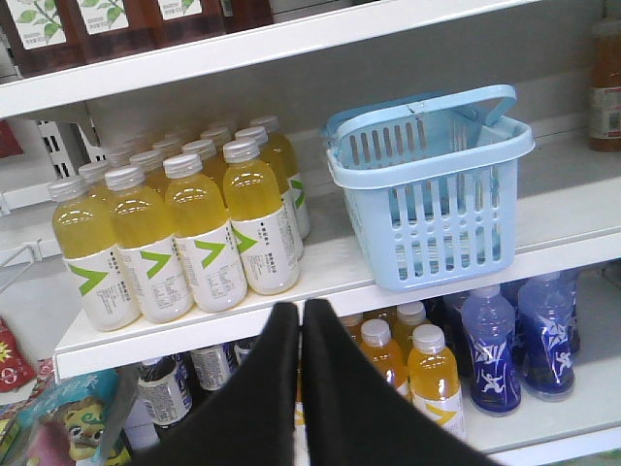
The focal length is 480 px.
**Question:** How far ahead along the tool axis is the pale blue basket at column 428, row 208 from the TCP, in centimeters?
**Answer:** 34.7cm

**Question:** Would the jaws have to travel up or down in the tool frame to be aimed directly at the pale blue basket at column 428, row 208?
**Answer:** down

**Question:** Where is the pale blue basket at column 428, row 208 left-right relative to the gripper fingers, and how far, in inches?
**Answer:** 5.3in right

